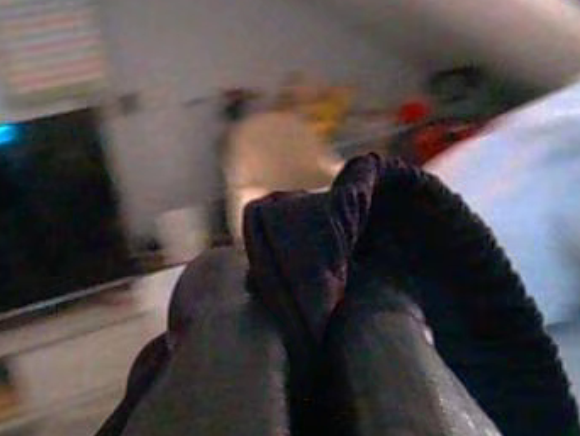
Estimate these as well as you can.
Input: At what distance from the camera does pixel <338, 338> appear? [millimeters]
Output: About 72 mm
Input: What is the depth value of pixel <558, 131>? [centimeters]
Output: About 48.9 cm
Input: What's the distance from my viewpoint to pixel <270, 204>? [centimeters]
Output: About 8.6 cm
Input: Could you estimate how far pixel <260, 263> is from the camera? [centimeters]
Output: About 7.9 cm
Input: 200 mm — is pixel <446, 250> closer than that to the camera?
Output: Yes
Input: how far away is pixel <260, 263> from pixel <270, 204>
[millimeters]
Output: About 10 mm
